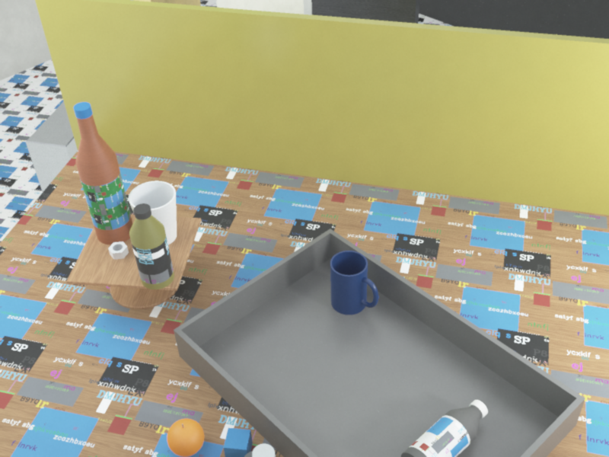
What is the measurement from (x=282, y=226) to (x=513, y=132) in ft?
1.792

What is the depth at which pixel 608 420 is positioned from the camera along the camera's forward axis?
4.203ft

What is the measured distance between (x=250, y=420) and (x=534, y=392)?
1.624ft

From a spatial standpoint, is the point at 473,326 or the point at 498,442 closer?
the point at 498,442

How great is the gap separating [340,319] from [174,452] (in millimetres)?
418

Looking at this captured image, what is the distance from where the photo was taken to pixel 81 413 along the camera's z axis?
133.2 centimetres

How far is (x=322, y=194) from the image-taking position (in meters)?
1.780

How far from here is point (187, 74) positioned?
1732 millimetres

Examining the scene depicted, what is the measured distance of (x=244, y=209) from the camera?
5.740 feet

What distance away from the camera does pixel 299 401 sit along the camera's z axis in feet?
4.367

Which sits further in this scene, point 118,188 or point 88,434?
point 118,188

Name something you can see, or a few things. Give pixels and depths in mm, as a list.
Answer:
- bottle (151, 249): 1348 mm
- nut (118, 250): 1500 mm
- block (237, 442): 1230 mm

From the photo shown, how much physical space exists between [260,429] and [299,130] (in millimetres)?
749

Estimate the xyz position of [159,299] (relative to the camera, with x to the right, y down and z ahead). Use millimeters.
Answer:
(-295, 145, 1526)

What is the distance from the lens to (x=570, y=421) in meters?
1.233

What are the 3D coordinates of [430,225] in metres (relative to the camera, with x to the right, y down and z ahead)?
(0.283, -0.008, 1.683)

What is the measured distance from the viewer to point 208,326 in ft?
4.670

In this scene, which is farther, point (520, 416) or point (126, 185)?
point (126, 185)
